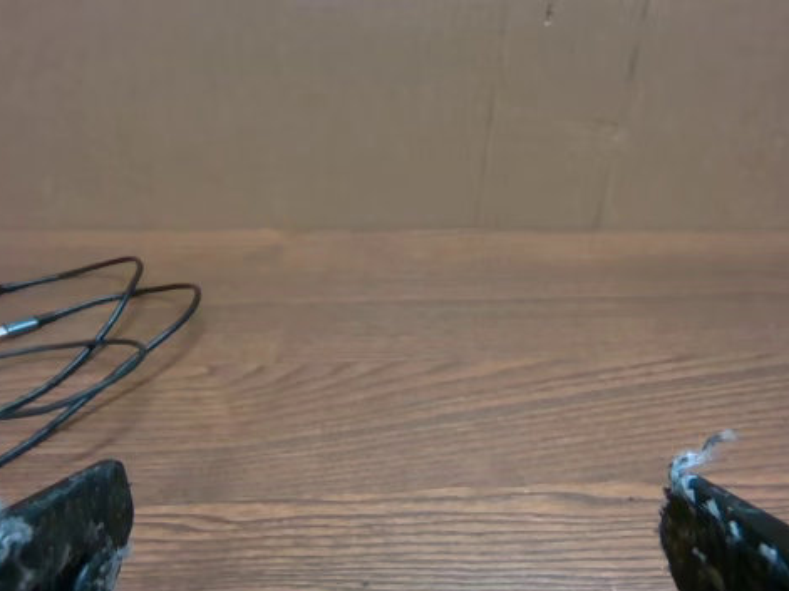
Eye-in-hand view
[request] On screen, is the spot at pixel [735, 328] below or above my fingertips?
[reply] above
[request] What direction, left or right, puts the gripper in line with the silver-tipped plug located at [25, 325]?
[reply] left
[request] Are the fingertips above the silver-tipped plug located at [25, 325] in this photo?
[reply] no
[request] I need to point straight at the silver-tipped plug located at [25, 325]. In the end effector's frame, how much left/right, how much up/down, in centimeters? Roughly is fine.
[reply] left 30 centimeters / down 13 centimeters
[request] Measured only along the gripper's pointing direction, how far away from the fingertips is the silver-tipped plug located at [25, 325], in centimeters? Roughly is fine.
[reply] 30 centimeters
